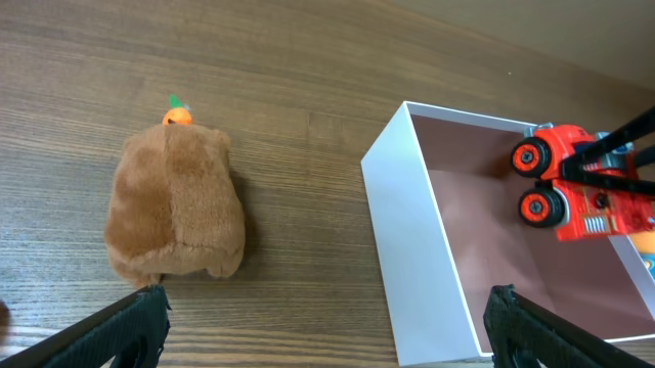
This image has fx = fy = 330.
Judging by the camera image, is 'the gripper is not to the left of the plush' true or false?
true
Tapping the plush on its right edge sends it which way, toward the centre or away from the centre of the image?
away from the centre
